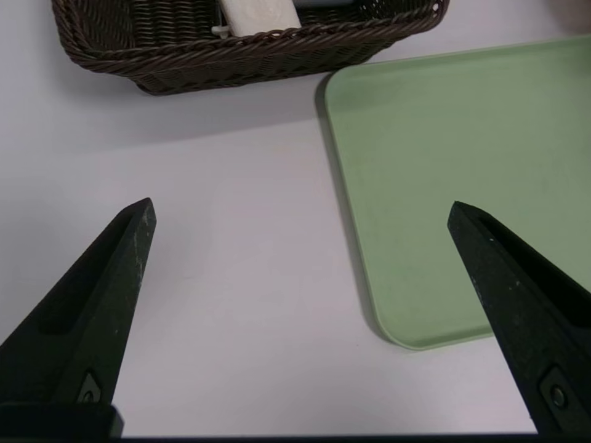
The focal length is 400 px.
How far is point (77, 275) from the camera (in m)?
0.088
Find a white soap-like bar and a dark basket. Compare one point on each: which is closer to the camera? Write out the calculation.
White soap-like bar: pixel (263, 19), depth ≈ 35.4 cm
Dark basket: pixel (151, 28), depth ≈ 39.4 cm
Depths: 35.4 < 39.4
Closer: white soap-like bar
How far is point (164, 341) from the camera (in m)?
0.329
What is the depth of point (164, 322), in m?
0.333
